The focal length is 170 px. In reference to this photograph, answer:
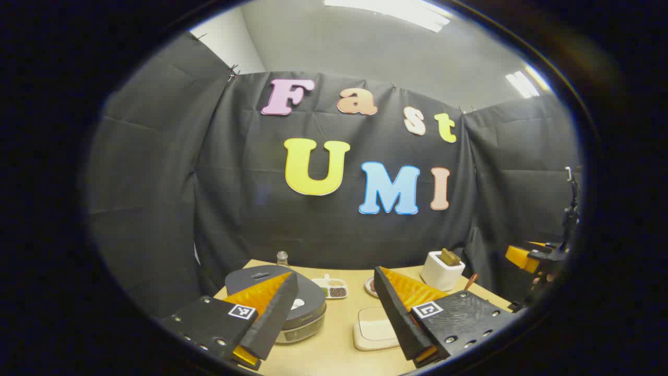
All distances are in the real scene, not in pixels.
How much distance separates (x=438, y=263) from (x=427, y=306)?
2.598 ft

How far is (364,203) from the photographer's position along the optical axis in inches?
37.06

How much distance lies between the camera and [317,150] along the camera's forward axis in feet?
2.989

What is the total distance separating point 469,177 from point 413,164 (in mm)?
585

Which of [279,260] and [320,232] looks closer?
[279,260]

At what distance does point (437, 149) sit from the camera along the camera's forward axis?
989 millimetres

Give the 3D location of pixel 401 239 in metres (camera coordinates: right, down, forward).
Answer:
(0.427, 0.340, 0.976)

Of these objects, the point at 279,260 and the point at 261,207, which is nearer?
the point at 279,260

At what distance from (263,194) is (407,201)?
859 millimetres

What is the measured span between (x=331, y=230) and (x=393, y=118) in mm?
903

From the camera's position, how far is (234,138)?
2.703 feet

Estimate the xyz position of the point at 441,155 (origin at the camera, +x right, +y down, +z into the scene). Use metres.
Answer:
(0.762, -0.299, 0.992)

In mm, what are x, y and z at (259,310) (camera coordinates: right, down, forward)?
(-53, 94, 79)

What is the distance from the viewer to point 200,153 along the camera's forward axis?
2.513ft

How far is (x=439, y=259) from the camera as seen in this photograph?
0.678 metres

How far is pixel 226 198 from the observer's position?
2.687ft

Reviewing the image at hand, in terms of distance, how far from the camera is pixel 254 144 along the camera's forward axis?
85.6 cm

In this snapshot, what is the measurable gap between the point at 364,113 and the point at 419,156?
48.0 centimetres

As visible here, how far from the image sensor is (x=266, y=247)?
34.50 inches

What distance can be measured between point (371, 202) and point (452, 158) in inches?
29.91

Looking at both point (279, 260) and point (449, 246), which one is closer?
point (279, 260)
